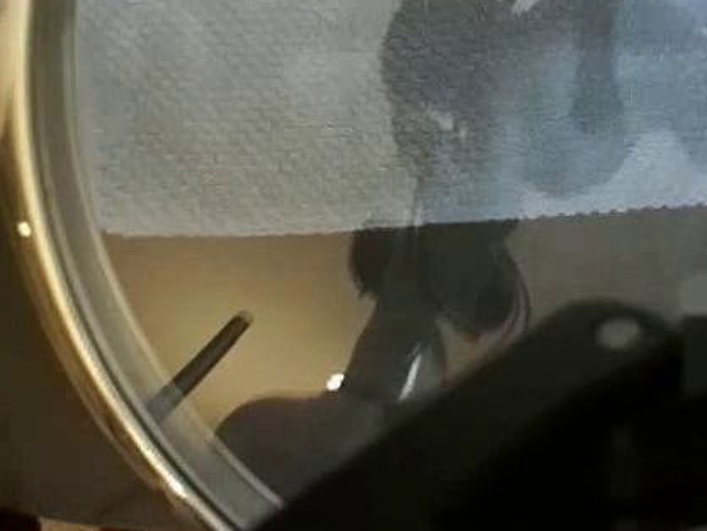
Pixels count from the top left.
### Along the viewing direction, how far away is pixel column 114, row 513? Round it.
about 0.50 m

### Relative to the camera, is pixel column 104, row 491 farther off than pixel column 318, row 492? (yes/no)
yes

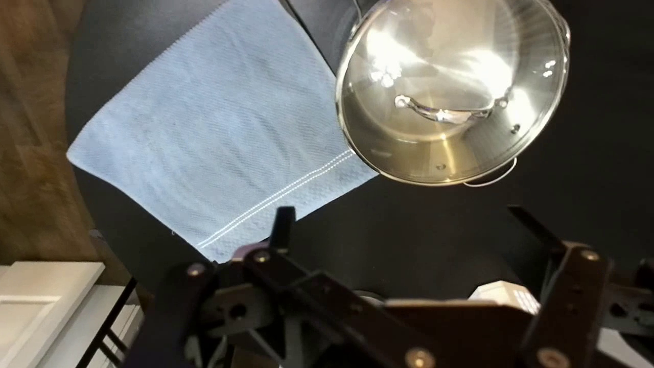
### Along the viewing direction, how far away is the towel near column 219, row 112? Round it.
about 0.57 m

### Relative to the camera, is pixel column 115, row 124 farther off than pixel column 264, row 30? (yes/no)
yes

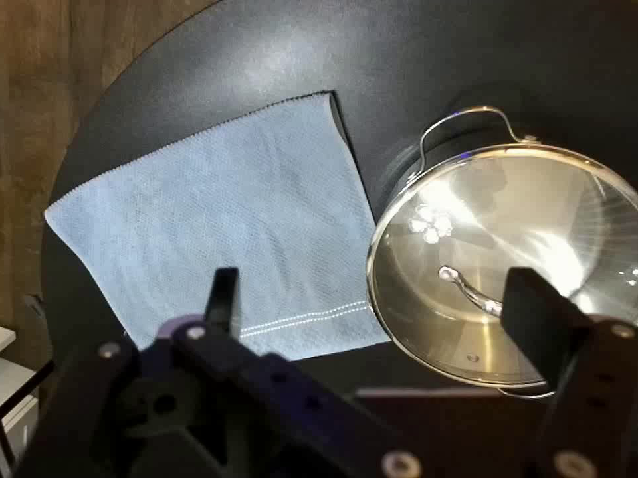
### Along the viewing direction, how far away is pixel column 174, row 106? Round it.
about 0.57 m

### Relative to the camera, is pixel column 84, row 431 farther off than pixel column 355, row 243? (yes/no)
no

